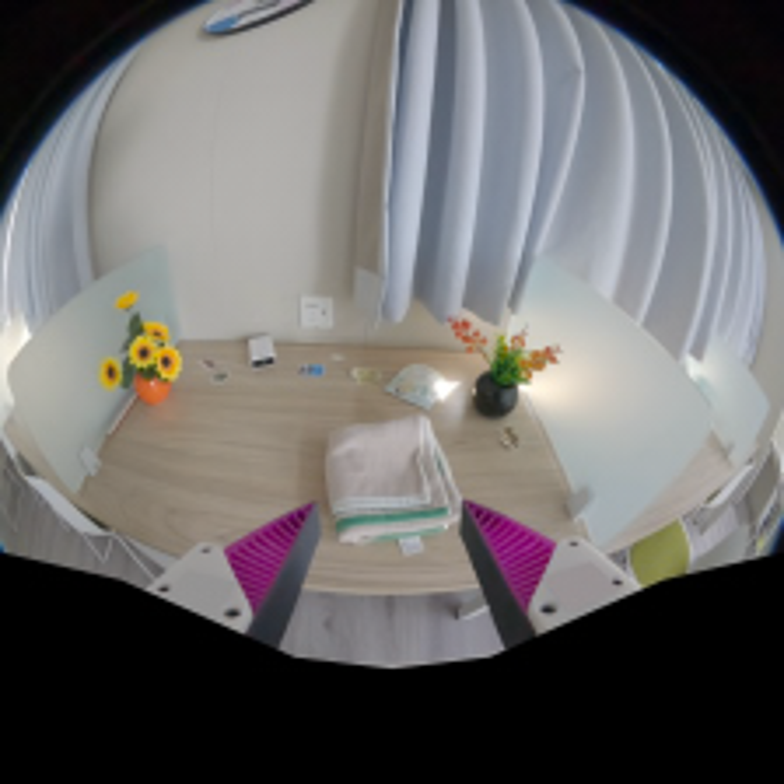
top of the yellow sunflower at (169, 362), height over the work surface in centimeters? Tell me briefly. It reaches 14.6 cm.
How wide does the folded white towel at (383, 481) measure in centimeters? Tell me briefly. 19.1 cm
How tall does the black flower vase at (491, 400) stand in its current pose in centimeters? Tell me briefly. I'd say 7.7 cm.
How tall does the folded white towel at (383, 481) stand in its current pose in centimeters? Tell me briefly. I'd say 7.0 cm.
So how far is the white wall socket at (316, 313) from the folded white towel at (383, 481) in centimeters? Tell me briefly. It's about 49.6 cm.
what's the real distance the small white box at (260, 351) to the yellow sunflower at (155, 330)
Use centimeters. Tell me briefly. Approximately 28.6 cm.
